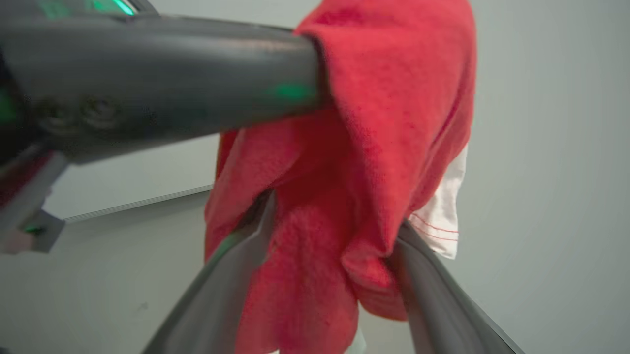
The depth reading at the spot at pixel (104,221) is 578 millimetres.
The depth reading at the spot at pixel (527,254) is 479 millimetres.
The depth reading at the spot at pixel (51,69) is 39 millimetres.
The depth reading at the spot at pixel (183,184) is 627 millimetres.
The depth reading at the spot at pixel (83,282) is 468 millimetres.
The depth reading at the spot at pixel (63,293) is 443 millimetres.
